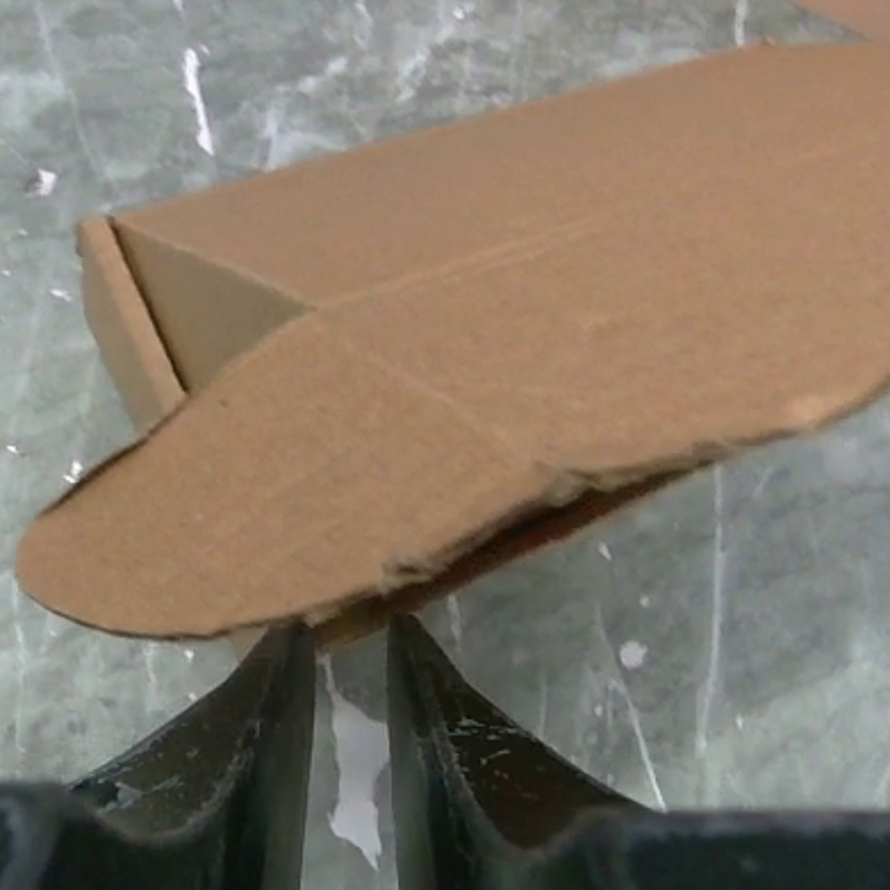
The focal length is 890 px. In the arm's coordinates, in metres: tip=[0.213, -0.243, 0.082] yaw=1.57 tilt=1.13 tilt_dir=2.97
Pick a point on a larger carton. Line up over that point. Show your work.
Larger carton: pixel (809, 233)
Going straight down, the gripper lands at: (275, 667)
Gap right in the picture ≈ 0.024 m
Gap up in the picture ≈ 0.036 m
Picture right, in the arm's axes = (cos(yaw), sin(yaw)) = (cos(1.57), sin(1.57)) = (0.001, 1.000)
Picture up, in the arm's axes = (-sin(yaw), cos(yaw)) = (-1.000, 0.001)
Move = gap right × picture right + gap up × picture up = 0.024 × (0.001, 1.000) + 0.036 × (-1.000, 0.001) = (-0.036, 0.024) m
New position = tip + move = (0.213, -0.243) + (-0.036, 0.024) = (0.177, -0.219) m
Distance to move = √((-0.036)² + 0.024²) = 0.043 m
Already lined up (within 0.02 m)? 0.043 ≥ 0.02, so no
